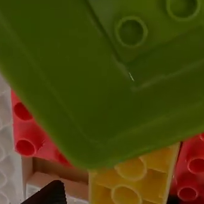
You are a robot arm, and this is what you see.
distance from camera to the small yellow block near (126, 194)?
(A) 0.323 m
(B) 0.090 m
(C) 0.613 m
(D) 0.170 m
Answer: (B)
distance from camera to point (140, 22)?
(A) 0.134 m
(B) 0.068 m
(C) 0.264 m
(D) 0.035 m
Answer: (B)
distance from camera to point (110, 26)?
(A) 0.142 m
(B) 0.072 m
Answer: (B)
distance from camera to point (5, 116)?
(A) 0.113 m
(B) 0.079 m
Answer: (A)
